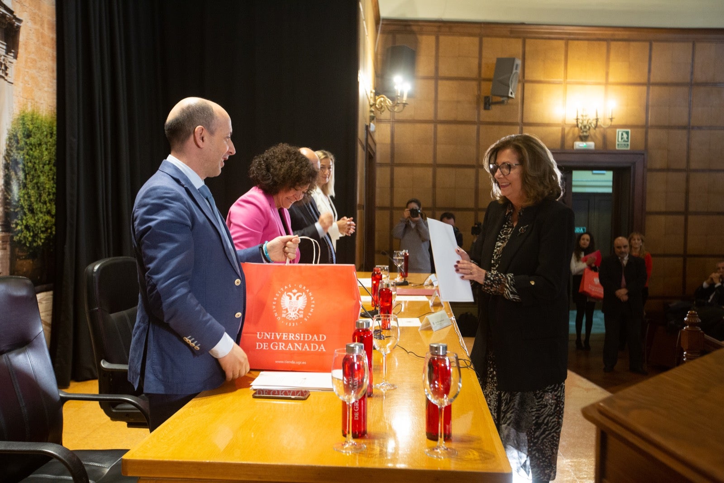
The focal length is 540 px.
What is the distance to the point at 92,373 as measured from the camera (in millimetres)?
3838

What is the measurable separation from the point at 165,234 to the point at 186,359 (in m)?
0.34

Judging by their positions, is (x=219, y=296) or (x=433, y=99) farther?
(x=433, y=99)

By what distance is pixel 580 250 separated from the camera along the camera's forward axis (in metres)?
6.59

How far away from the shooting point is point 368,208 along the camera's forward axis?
23.3ft

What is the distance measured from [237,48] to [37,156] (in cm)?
172

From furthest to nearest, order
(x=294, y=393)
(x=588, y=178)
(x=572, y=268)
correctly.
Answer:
(x=588, y=178), (x=572, y=268), (x=294, y=393)

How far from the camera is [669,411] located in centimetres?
65

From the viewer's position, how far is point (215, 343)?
55.9 inches

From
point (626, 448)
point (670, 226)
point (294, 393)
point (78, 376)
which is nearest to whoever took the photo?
point (626, 448)

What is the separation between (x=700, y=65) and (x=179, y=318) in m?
8.47

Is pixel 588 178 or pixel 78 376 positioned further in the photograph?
pixel 588 178

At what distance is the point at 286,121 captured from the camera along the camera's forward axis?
4469 millimetres

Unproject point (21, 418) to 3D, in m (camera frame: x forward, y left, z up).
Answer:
(1.52, 0.95, -0.49)

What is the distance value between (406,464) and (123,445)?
247cm

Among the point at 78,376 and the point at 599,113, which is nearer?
the point at 78,376

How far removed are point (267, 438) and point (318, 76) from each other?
3.76m

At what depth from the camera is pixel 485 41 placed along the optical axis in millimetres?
7402

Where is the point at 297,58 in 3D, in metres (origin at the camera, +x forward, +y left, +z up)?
(4.44, 0.53, 1.49)

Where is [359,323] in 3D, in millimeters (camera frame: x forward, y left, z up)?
(1365, 7, -205)

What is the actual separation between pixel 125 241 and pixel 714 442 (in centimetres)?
416

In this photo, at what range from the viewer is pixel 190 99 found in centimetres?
158

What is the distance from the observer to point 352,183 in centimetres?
459
